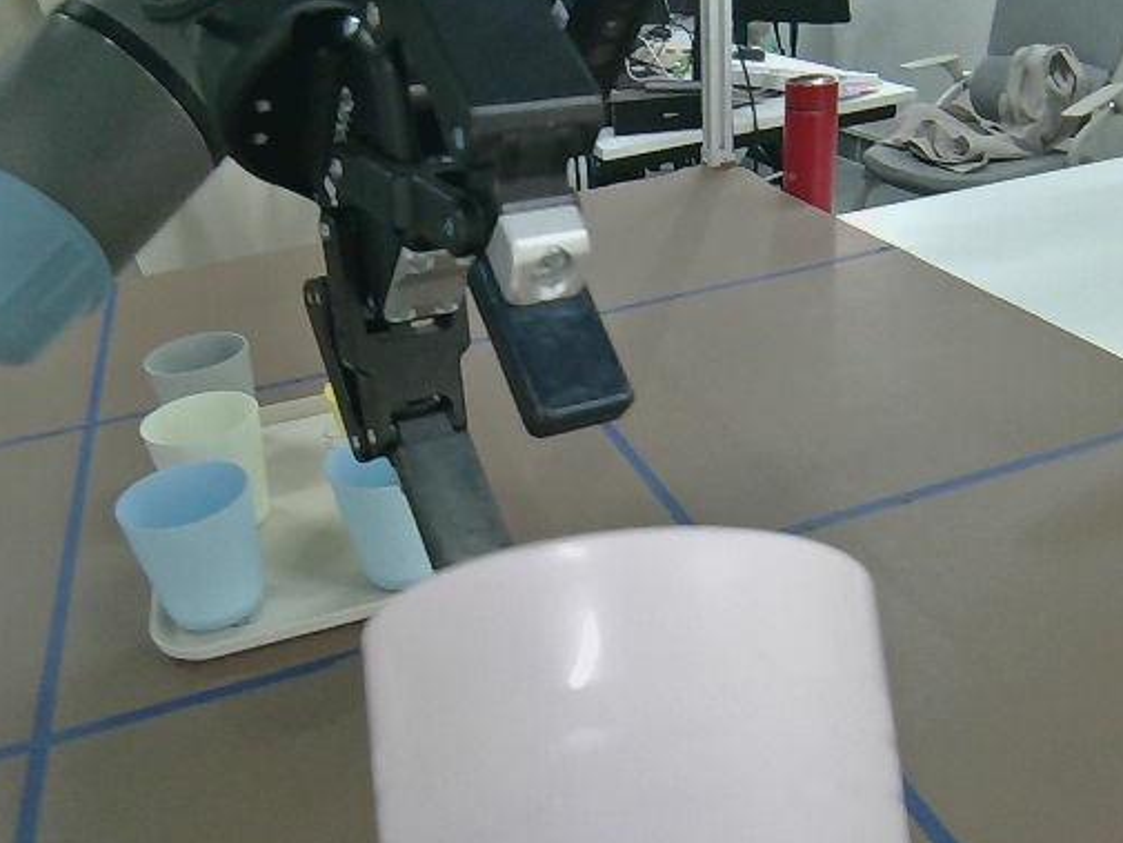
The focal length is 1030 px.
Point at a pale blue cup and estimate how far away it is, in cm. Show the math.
Pixel: (190, 523)
Endpoints: (176, 465), (209, 631)
Size in the image = √((209 − 176)² + (631 − 465)²) = 169 px
Actual size ≈ 10.3 cm
Distance from the camera = focal length × actual size ÷ size in the image = 1030 × 10.3 ÷ 169 = 62.8 cm
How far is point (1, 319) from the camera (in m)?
0.347
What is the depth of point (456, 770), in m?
0.094
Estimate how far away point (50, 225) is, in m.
0.346
